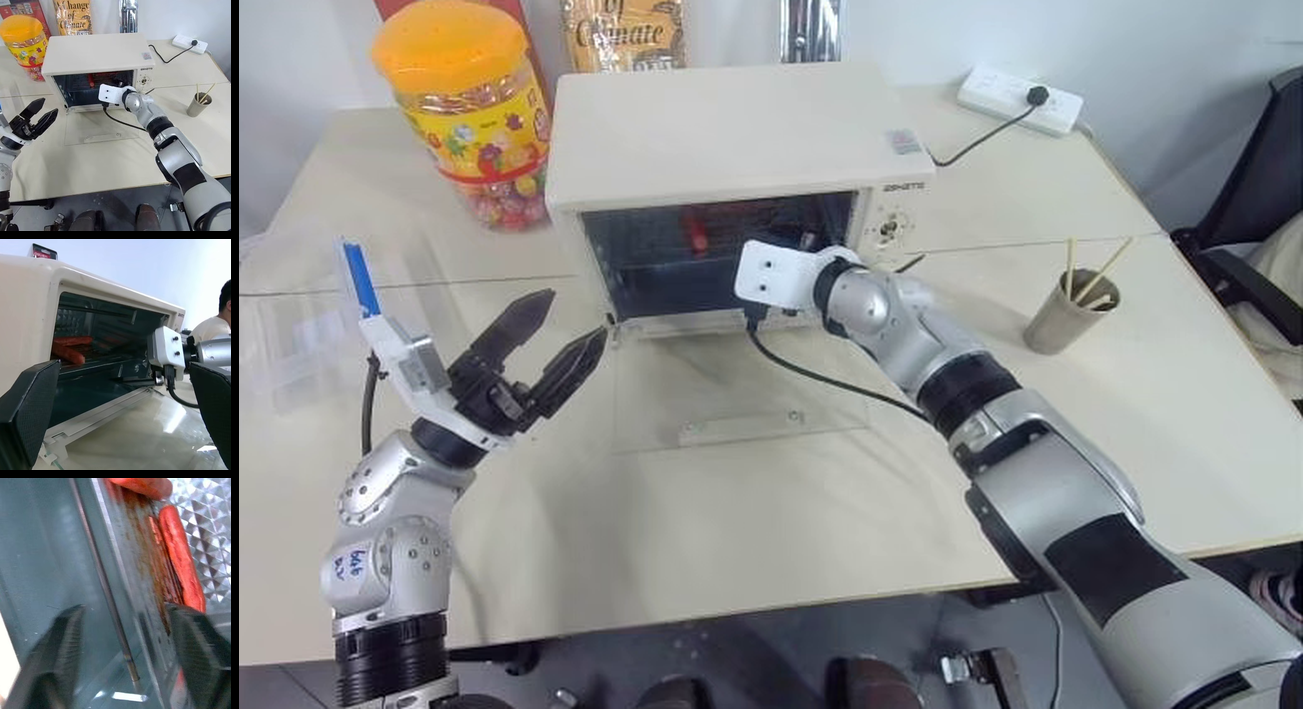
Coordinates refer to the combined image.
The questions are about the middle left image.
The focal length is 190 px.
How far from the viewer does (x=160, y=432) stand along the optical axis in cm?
31.0

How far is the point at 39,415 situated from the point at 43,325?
0.09 m

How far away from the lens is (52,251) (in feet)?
2.18

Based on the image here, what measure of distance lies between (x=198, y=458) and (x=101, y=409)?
160mm

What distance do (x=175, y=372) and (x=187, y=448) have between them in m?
0.13

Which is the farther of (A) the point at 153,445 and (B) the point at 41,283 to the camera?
(A) the point at 153,445

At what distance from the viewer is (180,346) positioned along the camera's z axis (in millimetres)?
255

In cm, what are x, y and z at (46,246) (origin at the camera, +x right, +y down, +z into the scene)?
(-24.4, -38.3, 66.3)

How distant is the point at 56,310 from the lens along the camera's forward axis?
15.1cm

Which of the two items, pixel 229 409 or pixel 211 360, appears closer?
pixel 229 409

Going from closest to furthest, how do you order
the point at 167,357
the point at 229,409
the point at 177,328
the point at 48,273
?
the point at 229,409, the point at 48,273, the point at 167,357, the point at 177,328

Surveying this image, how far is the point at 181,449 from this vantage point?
0.932 ft

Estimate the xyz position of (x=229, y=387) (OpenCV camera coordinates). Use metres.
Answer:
(0.043, 0.013, 0.071)

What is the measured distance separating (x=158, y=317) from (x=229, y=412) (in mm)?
344

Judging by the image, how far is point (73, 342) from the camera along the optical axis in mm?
449

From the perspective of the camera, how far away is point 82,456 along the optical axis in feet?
0.75

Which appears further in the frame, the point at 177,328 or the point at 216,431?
the point at 177,328

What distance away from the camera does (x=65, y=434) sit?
0.20 meters

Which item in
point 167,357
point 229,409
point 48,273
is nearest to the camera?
point 229,409

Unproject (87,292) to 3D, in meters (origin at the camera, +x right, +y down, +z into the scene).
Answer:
(-0.025, -0.055, 0.169)

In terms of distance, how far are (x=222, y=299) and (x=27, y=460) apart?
1.28 m

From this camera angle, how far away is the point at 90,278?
0.515 feet

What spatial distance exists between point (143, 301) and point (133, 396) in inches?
6.24
